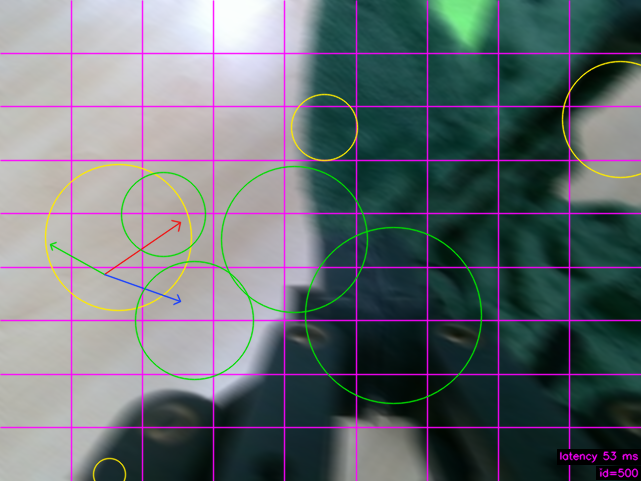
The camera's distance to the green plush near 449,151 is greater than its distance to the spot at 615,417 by four centimetres.
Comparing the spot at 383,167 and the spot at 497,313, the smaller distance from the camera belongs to the spot at 383,167.
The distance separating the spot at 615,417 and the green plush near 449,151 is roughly six centimetres.
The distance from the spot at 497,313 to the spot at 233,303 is twelve centimetres.
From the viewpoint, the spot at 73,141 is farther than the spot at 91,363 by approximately five centimetres.
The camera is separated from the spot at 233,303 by twenty-one centimetres.
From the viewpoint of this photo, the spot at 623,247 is eighteen centimetres away.
